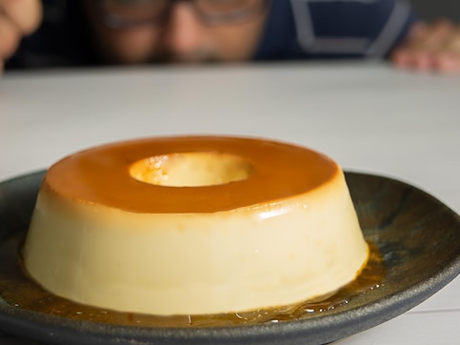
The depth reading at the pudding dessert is 64.9 centimeters.
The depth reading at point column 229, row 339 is 56.7 centimeters.
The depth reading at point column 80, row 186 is 70.0 centimeters.
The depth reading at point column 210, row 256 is 65.3 centimeters.
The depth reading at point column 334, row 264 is 69.1 centimeters.
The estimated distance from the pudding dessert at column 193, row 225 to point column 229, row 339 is 9.6 centimeters.
